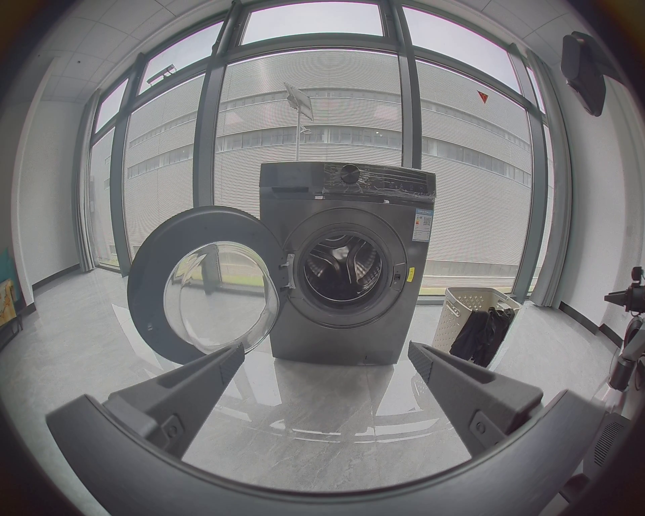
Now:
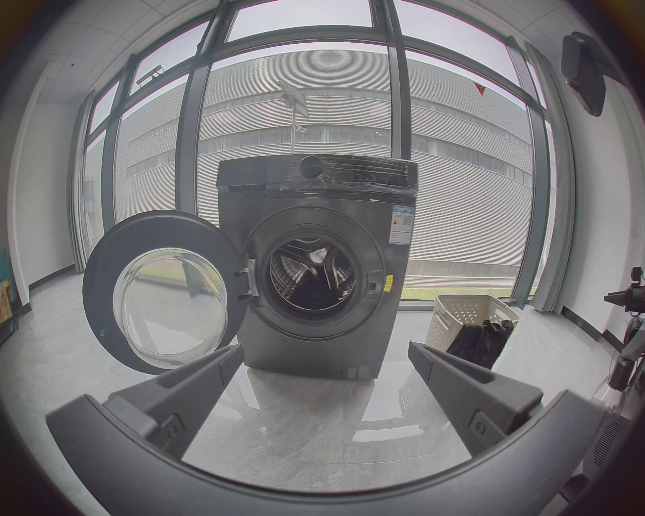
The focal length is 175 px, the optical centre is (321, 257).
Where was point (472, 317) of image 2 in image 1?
[477, 308]
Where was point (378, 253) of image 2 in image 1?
[403, 249]
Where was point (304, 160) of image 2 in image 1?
[344, 167]
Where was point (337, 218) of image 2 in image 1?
[370, 218]
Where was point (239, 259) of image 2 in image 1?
[283, 254]
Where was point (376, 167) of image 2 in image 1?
[402, 177]
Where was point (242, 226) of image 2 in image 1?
[283, 224]
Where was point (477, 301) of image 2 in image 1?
[481, 293]
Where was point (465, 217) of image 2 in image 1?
[468, 218]
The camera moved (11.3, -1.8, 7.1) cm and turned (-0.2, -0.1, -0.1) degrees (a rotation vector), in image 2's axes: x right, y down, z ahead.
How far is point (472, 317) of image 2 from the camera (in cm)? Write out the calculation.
Same point in image 1: (477, 308)
Lens distortion: too large to triangulate
Estimated depth ≈ 69.9 cm
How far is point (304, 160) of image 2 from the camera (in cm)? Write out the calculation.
Same point in image 1: (344, 167)
Lens distortion: too large to triangulate
Estimated depth ≈ 42.9 cm
